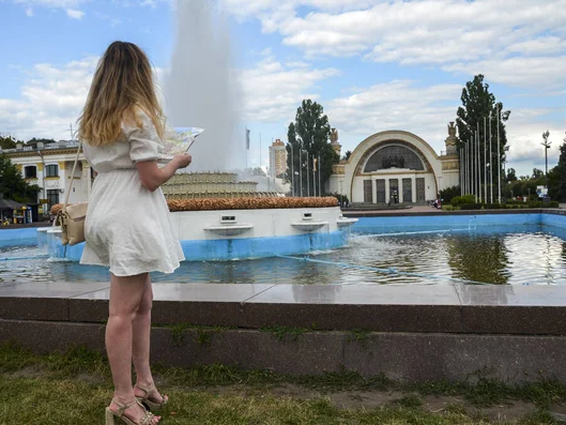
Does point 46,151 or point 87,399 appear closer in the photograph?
point 87,399

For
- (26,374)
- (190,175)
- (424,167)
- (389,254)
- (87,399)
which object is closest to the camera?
(87,399)

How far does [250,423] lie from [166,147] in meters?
1.55

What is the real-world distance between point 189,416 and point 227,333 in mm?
896

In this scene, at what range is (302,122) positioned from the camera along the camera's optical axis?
68.0 meters

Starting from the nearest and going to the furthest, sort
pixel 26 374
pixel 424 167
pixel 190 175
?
pixel 26 374
pixel 190 175
pixel 424 167

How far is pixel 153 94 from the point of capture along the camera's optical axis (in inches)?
108

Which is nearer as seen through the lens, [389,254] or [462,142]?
[389,254]

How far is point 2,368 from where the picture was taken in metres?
3.77

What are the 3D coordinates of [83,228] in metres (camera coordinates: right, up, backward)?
(-1.07, -0.09, -2.76)

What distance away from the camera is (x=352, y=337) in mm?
3409

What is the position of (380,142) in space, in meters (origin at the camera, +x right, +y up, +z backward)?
(14.10, 10.07, -74.95)

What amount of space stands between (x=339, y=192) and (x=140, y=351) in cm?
7266

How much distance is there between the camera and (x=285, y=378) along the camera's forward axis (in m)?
3.45

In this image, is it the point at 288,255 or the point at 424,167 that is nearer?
the point at 288,255

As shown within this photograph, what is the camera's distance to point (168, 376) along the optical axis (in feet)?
11.7

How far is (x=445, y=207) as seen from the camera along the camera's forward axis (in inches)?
1887

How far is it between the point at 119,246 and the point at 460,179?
234 ft

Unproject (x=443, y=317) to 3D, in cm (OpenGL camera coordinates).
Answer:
(104, -68, -334)

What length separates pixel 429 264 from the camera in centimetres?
945

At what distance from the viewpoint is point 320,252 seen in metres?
12.4

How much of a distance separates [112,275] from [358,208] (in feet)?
192

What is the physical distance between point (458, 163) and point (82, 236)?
71300 millimetres
